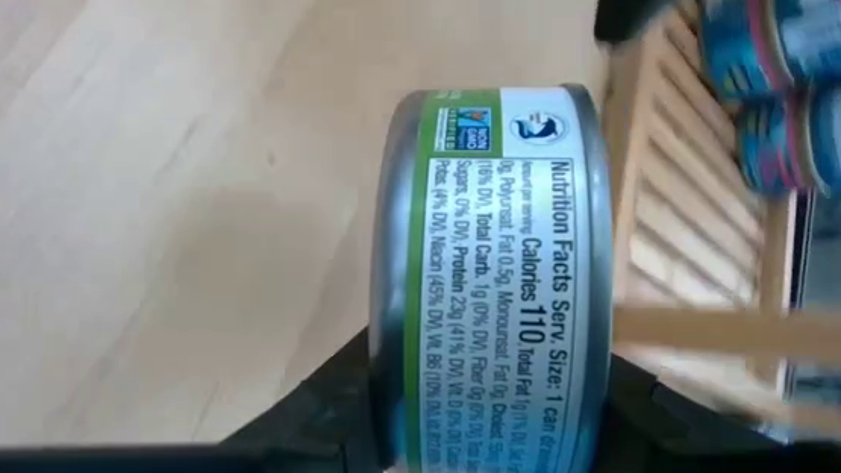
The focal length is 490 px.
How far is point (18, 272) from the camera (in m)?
0.116
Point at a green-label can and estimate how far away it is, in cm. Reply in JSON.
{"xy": [494, 281], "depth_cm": 7.7}
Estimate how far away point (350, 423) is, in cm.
6.4
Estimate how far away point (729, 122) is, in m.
0.370
